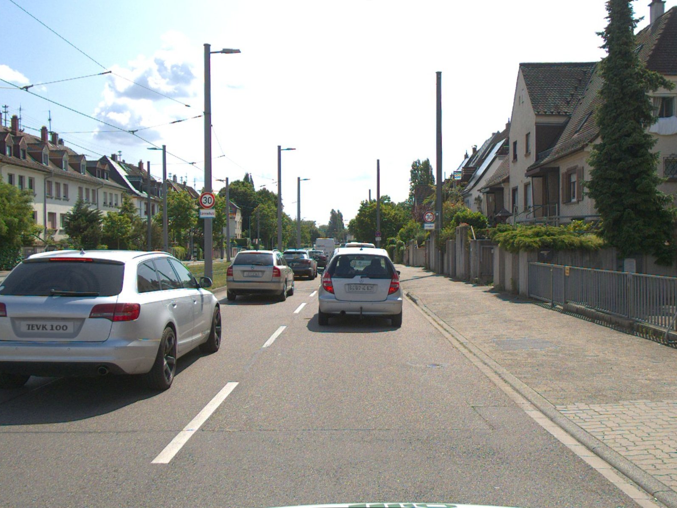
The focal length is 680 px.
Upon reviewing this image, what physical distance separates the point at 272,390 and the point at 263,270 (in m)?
11.8

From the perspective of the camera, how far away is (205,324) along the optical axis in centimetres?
967

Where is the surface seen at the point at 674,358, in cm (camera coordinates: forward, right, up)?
(920, 461, -137)

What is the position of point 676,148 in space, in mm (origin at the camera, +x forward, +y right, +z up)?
(26947, 13615, 4033)

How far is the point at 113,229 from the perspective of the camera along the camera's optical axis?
2653 inches

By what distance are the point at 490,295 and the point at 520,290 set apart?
3.10 feet

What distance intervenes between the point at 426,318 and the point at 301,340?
15.8ft

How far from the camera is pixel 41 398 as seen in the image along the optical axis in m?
7.06

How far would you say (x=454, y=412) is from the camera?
6567 mm

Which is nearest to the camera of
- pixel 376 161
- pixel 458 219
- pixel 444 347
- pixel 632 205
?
pixel 444 347

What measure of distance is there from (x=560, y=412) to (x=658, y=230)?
14829 mm

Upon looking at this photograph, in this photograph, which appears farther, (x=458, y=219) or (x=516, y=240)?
(x=458, y=219)

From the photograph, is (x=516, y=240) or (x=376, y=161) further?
(x=376, y=161)

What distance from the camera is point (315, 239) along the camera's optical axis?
64236mm

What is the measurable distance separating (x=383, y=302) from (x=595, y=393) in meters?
6.50

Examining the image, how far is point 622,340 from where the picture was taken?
1076 cm

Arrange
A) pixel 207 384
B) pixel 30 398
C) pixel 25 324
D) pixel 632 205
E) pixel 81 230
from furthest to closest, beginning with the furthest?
1. pixel 81 230
2. pixel 632 205
3. pixel 207 384
4. pixel 30 398
5. pixel 25 324

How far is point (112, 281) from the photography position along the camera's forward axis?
6.75 meters

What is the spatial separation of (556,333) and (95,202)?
7426 centimetres

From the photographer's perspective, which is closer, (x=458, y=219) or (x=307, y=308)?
(x=307, y=308)

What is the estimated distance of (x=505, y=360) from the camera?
31.5 ft

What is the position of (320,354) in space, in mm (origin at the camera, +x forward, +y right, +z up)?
(10095, -266, -1411)

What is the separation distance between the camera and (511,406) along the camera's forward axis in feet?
22.0
